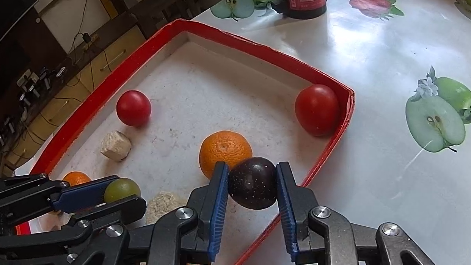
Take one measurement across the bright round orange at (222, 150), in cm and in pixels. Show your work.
Actual span: about 3.3 cm
Opposite edges: (199, 162), (246, 139)
Apparent span = sqrt((246 - 199)^2 + (162 - 139)^2) = 52 px
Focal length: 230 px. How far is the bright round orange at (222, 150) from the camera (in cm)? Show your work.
Distance from the camera = focal length * actual span / apparent span = 230 * 3.3 / 52 = 14.6 cm
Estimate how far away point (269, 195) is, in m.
0.11
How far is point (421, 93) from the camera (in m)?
0.16
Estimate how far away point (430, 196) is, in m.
0.12
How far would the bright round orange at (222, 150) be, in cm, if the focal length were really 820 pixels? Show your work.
Distance from the camera = focal length * actual span / apparent span = 820 * 3.3 / 52 = 52.0 cm
